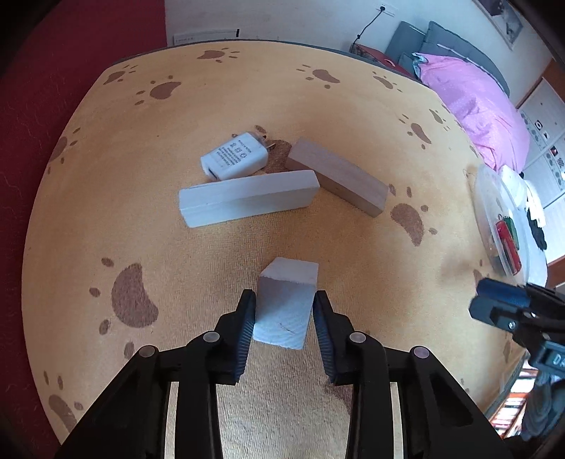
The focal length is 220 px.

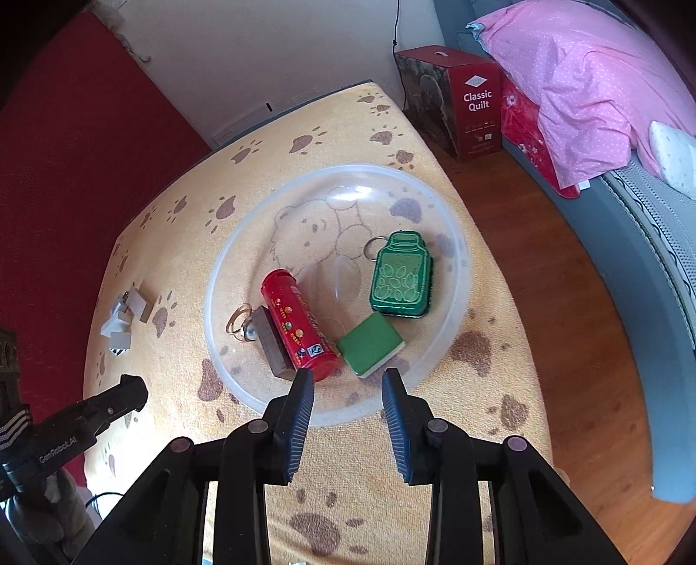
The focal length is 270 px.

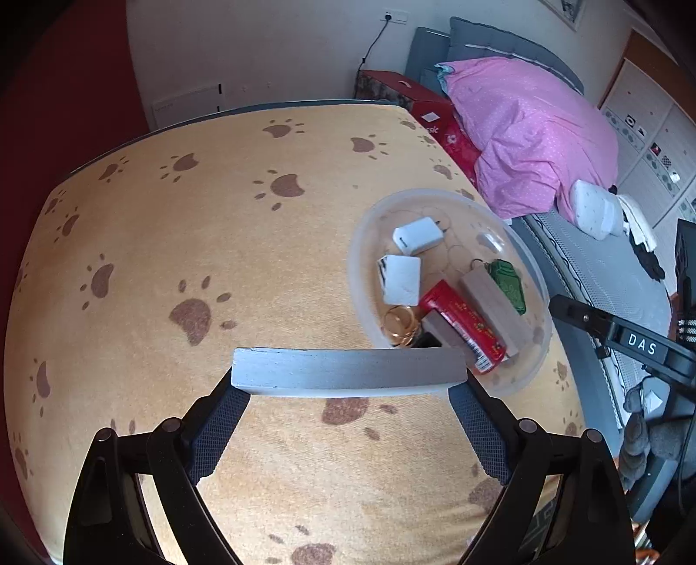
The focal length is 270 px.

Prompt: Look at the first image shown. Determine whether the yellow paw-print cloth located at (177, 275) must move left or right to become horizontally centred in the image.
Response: right

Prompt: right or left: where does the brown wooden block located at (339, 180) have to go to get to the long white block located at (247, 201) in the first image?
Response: left

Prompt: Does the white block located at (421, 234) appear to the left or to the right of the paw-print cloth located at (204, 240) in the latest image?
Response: right

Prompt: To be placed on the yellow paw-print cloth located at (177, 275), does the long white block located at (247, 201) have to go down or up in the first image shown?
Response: down

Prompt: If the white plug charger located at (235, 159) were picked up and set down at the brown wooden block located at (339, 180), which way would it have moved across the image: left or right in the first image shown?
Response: right

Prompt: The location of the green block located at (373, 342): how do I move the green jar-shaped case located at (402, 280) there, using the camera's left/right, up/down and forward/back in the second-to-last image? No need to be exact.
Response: 2 cm to the left / 4 cm down / 1 cm back

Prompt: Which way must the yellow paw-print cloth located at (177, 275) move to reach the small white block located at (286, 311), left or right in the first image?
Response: right

